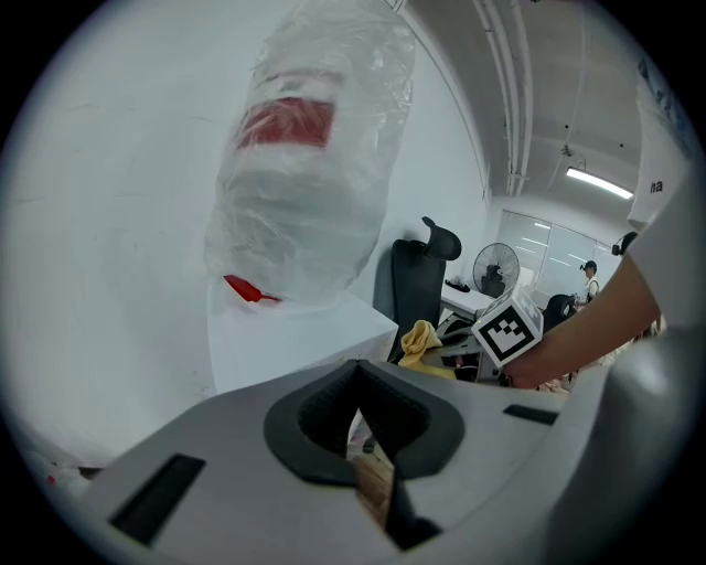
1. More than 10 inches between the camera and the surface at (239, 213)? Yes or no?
no
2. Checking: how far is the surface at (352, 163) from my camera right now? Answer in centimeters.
About 13.9 centimeters.
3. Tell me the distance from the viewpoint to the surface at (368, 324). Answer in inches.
Estimated at 10.1 inches.
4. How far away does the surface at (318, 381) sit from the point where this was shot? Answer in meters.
It's 0.077 meters away.
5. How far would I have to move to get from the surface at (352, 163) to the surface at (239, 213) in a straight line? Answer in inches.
My estimate is 4.6 inches.
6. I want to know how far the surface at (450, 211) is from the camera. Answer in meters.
Approximately 1.026 meters.
